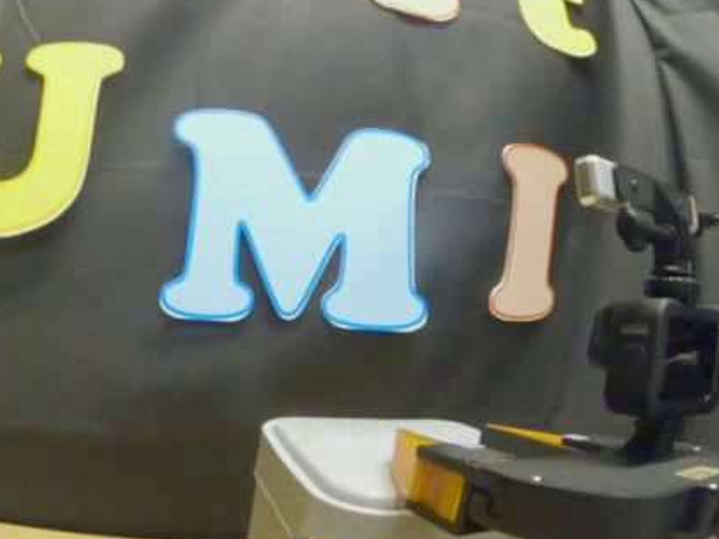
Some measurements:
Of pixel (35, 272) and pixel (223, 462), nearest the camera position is pixel (35, 272).
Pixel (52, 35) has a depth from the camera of 67.8 cm.
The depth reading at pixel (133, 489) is 69.2 cm.
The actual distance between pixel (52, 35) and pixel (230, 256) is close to 47.8 cm.
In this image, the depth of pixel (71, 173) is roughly 66.9 cm.
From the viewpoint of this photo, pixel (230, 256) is 74.2 cm away.
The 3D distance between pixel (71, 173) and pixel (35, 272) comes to 16.5 cm.
